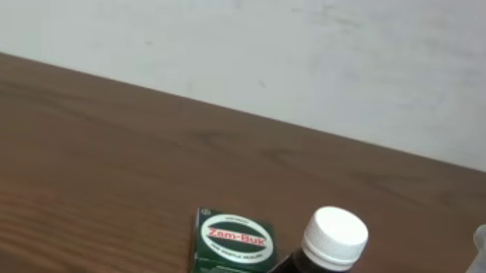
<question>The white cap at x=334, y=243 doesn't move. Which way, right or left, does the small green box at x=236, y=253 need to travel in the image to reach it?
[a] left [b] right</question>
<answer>[b]</answer>
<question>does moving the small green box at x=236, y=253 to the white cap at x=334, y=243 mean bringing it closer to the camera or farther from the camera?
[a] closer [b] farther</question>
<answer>[a]</answer>
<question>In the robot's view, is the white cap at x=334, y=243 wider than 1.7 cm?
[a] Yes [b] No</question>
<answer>[a]</answer>
